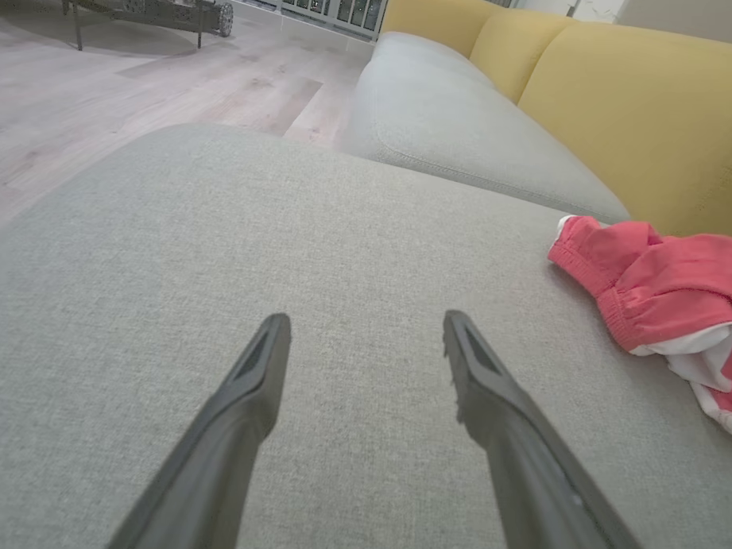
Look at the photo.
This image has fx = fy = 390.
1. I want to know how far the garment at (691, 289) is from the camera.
Depth: 23.6cm.
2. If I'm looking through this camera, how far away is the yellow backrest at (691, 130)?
Depth: 73.1cm.
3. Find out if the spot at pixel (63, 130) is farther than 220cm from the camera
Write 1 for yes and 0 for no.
0
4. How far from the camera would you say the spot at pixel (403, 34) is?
About 245.1cm from the camera.
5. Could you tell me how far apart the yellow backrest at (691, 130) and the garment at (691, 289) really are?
About 70.8cm.
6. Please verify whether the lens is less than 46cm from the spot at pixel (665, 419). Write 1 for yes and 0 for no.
1
